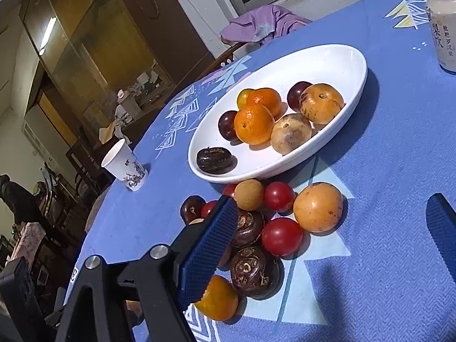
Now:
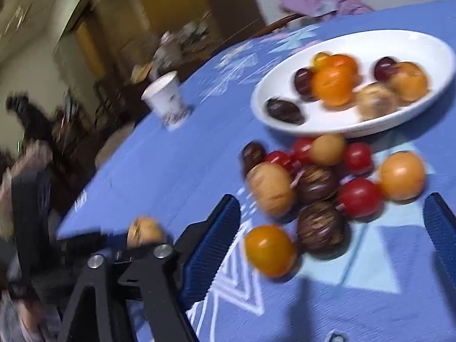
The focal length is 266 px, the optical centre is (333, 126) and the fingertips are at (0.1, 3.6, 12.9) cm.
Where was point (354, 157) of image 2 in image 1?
[273, 196]
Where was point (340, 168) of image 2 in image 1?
[262, 210]
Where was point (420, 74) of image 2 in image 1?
[330, 94]
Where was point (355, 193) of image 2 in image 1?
[275, 234]
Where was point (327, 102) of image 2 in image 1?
[249, 143]
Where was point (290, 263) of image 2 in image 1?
[233, 306]
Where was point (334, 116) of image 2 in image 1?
[260, 154]
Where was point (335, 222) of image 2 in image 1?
[262, 264]
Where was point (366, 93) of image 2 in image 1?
[280, 128]
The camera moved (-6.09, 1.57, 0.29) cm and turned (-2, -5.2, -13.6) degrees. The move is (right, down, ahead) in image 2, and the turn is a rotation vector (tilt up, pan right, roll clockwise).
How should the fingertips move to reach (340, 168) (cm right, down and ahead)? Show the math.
In image 1: (262, 210)
Lens distortion: small
Corrected for the turn = (262, 210) rotated by (2, 5.2, 13.6) degrees = (272, 183)
Disparity in x = 272 − 340 = -68 px
Pixels from centre = 272 − 333 = -61 px
Depth = (focal length × move right − pixels from centre × move ahead) / disparity = (266 × (-6.09) − (-61) × 0.29) / (-68) = (-1619.94 − (-17.69)) / (-68) = -1602.25 / (-68) = 23.6 cm
Right of the camera = (x − centre x) × depth / focal length = (340 − 333) × 23.6 / 266 = 0.6 cm
Down from the camera = (y − centre y) × depth / focal length = (168 − 126) × 23.6 / 266 = 3.7 cm
From the fingertips = (right, down, depth) − fingertips = (0.6, 3.7, 23.6) − (0.1, 3.6, 12.9) = (0.5, 0.1, 10.7) cm
Would the fingertips close on that exact spot? no
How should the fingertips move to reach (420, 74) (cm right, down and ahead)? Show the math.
In image 1: (330, 94)
Lens distortion: too large to triangulate
Depth by eye ≈ 25.6 cm
Right of the camera ≈ 8.9 cm
Down from the camera ≈ -5.3 cm
From the fingertips = (right, down, depth) − fingertips = (8.9, -5.3, 25.6) − (0.1, 3.6, 12.9) = (8.8, -8.9, 12.7) cm
Would the fingertips close on that exact spot? no
